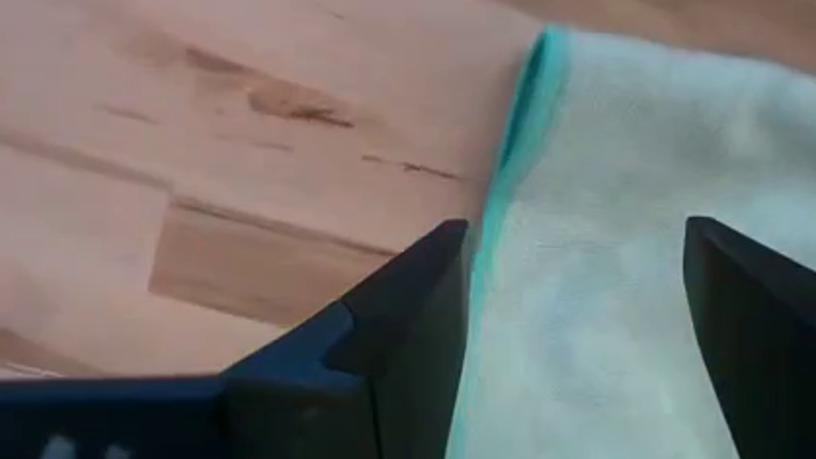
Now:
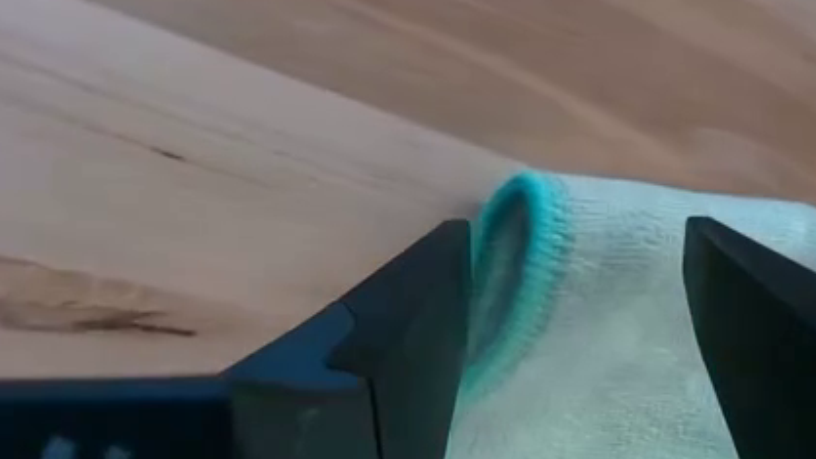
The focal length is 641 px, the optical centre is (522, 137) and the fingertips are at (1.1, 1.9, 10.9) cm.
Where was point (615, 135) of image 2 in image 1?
[624, 5]
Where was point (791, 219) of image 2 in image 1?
[756, 78]
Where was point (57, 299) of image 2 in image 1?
[279, 98]
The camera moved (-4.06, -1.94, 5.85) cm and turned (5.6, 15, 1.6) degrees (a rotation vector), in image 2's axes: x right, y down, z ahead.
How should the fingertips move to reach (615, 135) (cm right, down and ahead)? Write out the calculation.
Same point in image 1: (624, 5)
Lens distortion: small
Corrected for the turn = (624, 5) rotated by (-5.6, -15, -1.6) degrees = (452, 70)
Shift in x = 452 - 615 = -163 px
Pixels from centre = 452 - 522 = -70 px
Depth = (focal length * move right - pixels from centre * move ahead) / shift = (641 * (-4.06) - (-70) * 5.85) / (-163) = (-2602.46 - (-409.5)) / (-163) = -2192.96 / (-163) = 13.5 cm
Right of the camera = (x - centre x) * depth / focal length = (615 - 522) * 13.5 / 641 = 2.0 cm
Down from the camera = (y - centre y) * depth / focal length = (135 - 137) * 13.5 / 641 = 0.0 cm
From the fingertips = (right, down, depth) - fingertips = (2.0, 0.0, 13.5) - (1.1, 1.9, 10.9) = (0.9, -1.9, 2.6) cm
Would the fingertips close on that exact spot? no
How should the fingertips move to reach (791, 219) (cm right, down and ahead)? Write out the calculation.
Same point in image 1: (756, 78)
Lens distortion: small
Corrected for the turn = (756, 78) rotated by (-5.6, -15, -1.6) degrees = (577, 139)
Shift in x = 577 - 791 = -214 px
Pixels from centre = 577 - 522 = 55 px
Depth = (focal length * move right - pixels from centre * move ahead) / shift = (641 * (-4.06) - 55 * 5.85) / (-214) = (-2602.46 - 321.75) / (-214) = -2924.21 / (-214) = 13.7 cm
Right of the camera = (x - centre x) * depth / focal length = (791 - 522) * 13.7 / 641 = 5.7 cm
Down from the camera = (y - centre y) * depth / focal length = (219 - 137) * 13.7 / 641 = 1.8 cm
From the fingertips = (right, down, depth) - fingertips = (5.7, 1.8, 13.7) - (1.1, 1.9, 10.9) = (4.6, -0.1, 2.8) cm
Would the fingertips close on that exact spot? no
